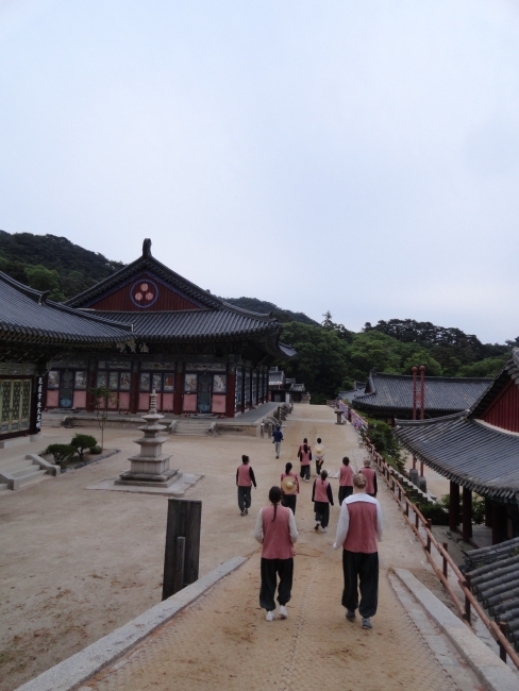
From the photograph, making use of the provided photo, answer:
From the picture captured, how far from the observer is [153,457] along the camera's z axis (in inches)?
531

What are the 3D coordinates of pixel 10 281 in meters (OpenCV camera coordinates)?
(-9.91, -2.56, 18.50)

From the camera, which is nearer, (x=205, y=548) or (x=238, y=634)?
(x=238, y=634)

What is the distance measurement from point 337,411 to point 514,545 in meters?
29.6

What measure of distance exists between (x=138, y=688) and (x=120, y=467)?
43.2 feet

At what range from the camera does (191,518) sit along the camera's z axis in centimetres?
663

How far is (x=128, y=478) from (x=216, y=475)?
10.5ft

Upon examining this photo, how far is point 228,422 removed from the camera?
2573cm

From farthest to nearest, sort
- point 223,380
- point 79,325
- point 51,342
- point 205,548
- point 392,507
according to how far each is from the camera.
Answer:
point 223,380 > point 79,325 > point 51,342 > point 392,507 > point 205,548

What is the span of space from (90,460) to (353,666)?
14423 millimetres

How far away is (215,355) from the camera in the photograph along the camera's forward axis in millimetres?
27453

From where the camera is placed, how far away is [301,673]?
3.96 metres

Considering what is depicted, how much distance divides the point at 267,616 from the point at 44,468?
11718 millimetres

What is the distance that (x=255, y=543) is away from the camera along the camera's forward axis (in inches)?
363

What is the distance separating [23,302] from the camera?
57.8 ft

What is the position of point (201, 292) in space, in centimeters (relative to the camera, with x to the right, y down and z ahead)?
(-376, -341, 3019)

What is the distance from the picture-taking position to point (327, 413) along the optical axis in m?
48.2

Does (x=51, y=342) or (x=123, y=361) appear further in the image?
(x=123, y=361)

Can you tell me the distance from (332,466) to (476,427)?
21.7 feet

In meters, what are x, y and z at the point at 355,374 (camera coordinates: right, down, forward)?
(15.87, 4.82, 76.75)

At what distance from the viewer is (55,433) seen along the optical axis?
2359 centimetres

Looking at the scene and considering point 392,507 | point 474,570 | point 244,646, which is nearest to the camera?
point 244,646

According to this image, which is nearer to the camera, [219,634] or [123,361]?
[219,634]
